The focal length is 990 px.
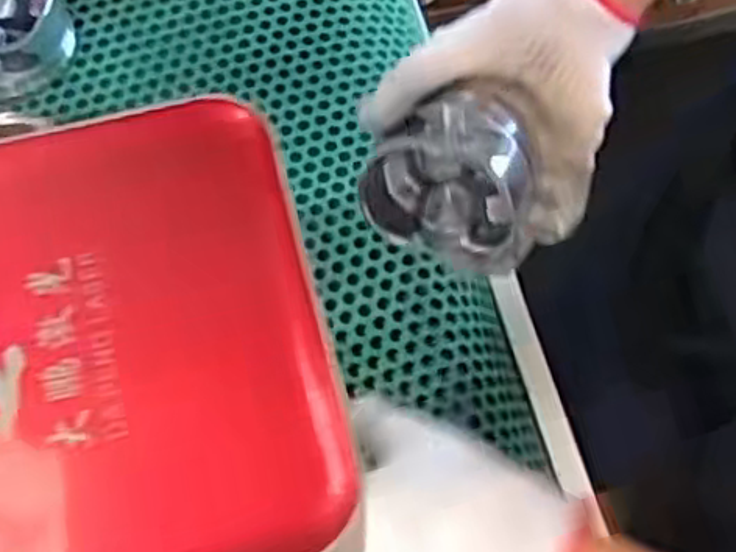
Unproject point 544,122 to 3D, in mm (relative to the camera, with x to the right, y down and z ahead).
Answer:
(93, -80, 510)

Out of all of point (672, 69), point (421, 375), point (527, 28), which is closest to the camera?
point (527, 28)

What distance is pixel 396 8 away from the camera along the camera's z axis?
2.316 ft

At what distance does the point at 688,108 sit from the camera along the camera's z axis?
665mm

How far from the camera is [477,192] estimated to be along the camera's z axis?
520mm

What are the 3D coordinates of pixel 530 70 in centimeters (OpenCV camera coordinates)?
(8.4, -10.5, 49.9)

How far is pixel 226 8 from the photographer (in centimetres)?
68.3

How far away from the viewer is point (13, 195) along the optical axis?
21.0 centimetres

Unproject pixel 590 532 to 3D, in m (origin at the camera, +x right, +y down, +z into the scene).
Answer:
(0.088, 0.101, 0.397)

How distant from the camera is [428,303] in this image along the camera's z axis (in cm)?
59.9

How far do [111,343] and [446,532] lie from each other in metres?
0.27

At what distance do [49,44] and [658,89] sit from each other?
0.41m

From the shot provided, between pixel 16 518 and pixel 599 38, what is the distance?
0.39 meters

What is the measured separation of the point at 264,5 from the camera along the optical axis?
68.3 centimetres

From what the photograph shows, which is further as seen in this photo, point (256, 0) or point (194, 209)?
point (256, 0)

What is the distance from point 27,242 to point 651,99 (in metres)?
0.55

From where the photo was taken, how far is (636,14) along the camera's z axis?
1.578ft

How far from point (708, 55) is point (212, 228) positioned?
532mm

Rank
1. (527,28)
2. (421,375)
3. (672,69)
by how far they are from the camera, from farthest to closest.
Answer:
(672,69)
(421,375)
(527,28)

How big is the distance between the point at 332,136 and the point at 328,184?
0.04m

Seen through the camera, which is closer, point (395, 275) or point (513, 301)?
point (513, 301)

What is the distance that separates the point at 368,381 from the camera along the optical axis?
58.3 centimetres

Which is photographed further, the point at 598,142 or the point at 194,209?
the point at 598,142
